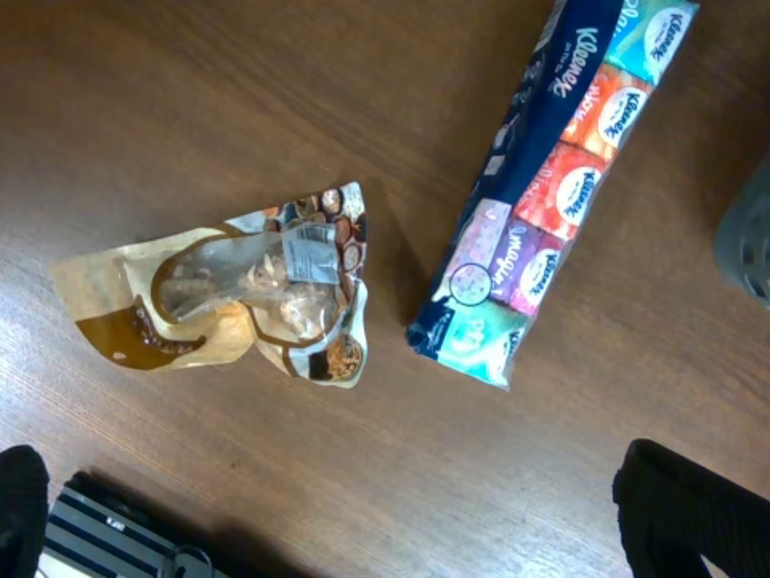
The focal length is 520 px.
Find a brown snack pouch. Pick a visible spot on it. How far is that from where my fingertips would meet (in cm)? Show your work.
Where the fingertips would meet: pixel (351, 475), depth ≈ 9.5 cm
Brown snack pouch: pixel (246, 281), depth ≈ 35.7 cm
Ahead = object depth - fingertip depth = 35.7 - 9.5 = 26.2 cm
Right of the fingertips ≈ -7.5 cm
Down from the fingertips ≈ -4.0 cm
Distance = √(ahead² + right² + down²) = √(26.2² + (-7.5)² + (-4.0)²) = 27.5 cm
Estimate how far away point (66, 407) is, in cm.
40.8
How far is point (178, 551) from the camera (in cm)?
39.5
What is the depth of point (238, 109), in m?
0.37
